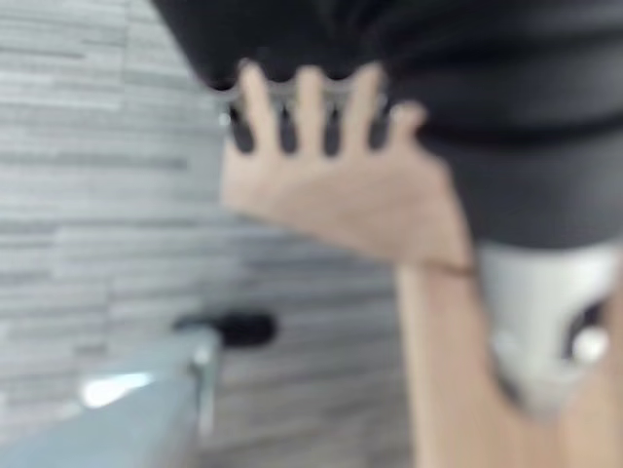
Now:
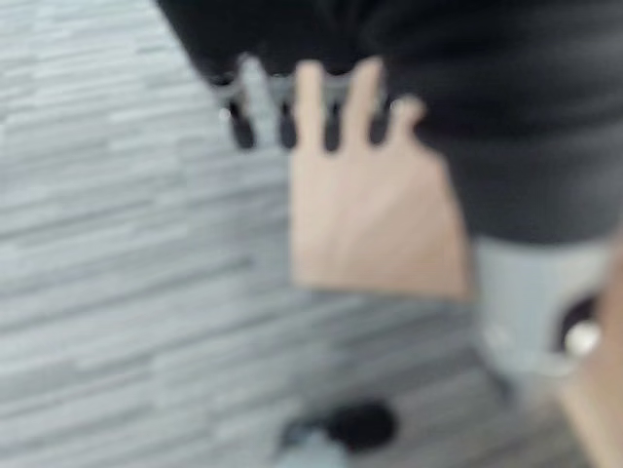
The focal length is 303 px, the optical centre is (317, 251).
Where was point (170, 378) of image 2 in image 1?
[73, 252]
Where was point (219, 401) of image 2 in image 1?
[120, 284]
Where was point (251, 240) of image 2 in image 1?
[187, 140]
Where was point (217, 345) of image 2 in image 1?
[128, 234]
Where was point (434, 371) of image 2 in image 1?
[320, 305]
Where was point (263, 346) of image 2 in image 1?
[175, 247]
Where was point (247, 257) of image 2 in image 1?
[179, 157]
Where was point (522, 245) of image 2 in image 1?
moved
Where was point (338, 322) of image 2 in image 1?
[252, 245]
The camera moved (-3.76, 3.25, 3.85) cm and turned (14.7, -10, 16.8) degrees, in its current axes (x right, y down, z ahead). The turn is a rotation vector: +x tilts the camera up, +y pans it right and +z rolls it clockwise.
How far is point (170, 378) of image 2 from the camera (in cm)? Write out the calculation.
In image 1: (73, 252)
Lens distortion: small
Without the rotation = (73, 252) rotated by (-14.7, 10, -16.8) degrees = (159, 387)
Disparity in x = 159 - 170 = -11 px
Pixels from centre = 159 - 317 = -158 px
Depth = (focal length × move right - pixels from centre × move ahead) / disparity = (303 × (-3.76) - (-158) × 3.85) / (-11) = (-1139.28 - (-608.3)) / (-11) = -530.98 / (-11) = 48.3 cm
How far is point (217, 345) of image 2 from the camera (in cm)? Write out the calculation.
In image 1: (128, 234)
Lens distortion: small
Without the rotation = (128, 234) rotated by (-14.7, 10, -16.8) degrees = (203, 356)
Disparity in x = 203 - 217 = -14 px
Pixels from centre = 203 - 317 = -114 px
Depth = (focal length × move right - pixels from centre × move ahead) / disparity = (303 × (-3.76) - (-114) × 3.85) / (-14) = (-1139.28 - (-438.9)) / (-14) = -700.38 / (-14) = 50.0 cm
